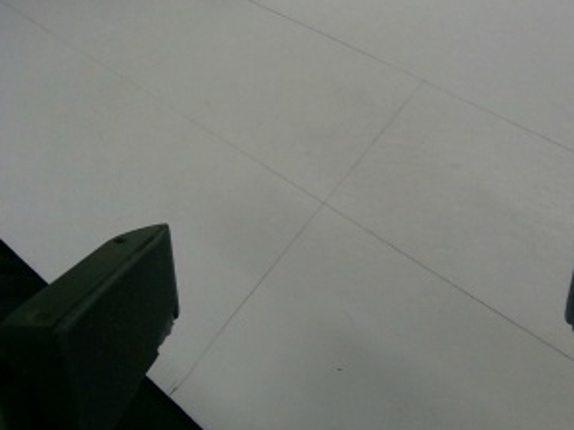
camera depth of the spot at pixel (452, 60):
230 mm
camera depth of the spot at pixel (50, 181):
240 mm
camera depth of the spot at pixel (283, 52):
253 mm
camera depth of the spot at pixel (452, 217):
191 mm
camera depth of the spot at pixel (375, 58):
239 mm
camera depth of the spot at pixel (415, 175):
203 mm
